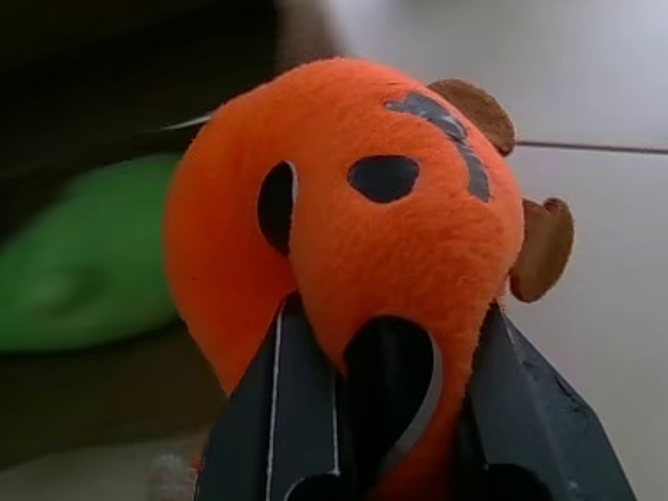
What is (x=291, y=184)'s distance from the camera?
0.09m

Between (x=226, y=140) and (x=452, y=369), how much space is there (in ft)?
0.16

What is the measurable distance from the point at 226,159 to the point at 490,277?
45 mm

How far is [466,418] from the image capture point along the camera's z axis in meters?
0.07

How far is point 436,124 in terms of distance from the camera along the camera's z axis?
0.265 feet

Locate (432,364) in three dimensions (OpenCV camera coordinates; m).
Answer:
(0.009, 0.011, 0.067)

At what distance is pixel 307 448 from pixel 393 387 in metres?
0.01

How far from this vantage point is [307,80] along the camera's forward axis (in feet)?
0.31

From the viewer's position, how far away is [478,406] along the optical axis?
65mm

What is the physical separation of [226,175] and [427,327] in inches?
1.73

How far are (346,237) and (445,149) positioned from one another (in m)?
0.02

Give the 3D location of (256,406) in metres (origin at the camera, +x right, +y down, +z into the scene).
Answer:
(-0.008, 0.015, 0.068)

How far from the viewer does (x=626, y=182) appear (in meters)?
0.26

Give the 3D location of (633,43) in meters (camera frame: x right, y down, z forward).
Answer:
(0.139, -0.096, 0.322)

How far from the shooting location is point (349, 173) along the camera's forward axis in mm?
77

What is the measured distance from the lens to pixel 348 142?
0.266ft

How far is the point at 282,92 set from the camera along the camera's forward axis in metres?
0.10
